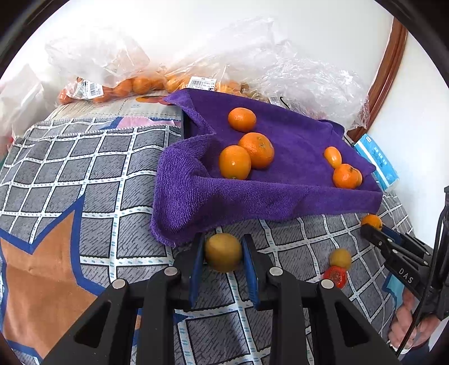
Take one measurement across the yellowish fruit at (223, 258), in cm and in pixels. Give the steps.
Real size ≈ 2.7 cm
Edge pixels: (223, 232), (223, 273)
Apparent size = 273 − 232 = 41 px
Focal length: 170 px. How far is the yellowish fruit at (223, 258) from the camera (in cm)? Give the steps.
Depth = focal length × real size / apparent size = 170 × 2.7 / 41 = 11.2 cm
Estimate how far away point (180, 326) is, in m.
0.08
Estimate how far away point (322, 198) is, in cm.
15.4
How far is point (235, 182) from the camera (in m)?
0.12
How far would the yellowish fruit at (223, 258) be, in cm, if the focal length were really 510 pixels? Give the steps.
Depth = focal length × real size / apparent size = 510 × 2.7 / 41 = 33.6 cm
